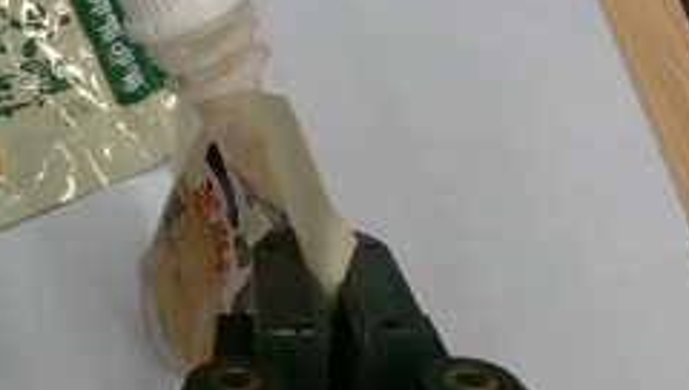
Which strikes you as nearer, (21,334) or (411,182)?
(21,334)

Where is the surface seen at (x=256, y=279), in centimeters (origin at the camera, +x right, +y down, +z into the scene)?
(-1.2, 1.2, 8.6)

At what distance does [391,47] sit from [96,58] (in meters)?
0.148

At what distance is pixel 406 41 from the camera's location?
0.336 metres

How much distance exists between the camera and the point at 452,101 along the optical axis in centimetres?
33.7

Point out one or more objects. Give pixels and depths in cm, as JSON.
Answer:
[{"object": "pouch", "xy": [208, 253], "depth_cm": 13.1}]

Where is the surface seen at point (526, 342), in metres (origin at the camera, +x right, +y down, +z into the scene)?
(0.089, 0.074, 0.319)

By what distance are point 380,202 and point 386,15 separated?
100mm

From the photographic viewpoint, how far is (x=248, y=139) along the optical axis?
0.307 ft

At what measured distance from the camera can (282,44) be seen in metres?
0.309

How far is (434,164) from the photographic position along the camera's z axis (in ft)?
1.064

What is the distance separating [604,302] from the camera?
0.342 metres

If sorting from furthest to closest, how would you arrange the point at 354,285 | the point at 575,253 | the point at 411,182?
1. the point at 575,253
2. the point at 411,182
3. the point at 354,285

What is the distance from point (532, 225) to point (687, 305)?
4.02 inches

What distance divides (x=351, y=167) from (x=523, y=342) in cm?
12.2

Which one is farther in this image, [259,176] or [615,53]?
[615,53]

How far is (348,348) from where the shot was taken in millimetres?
81

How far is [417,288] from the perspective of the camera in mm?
304
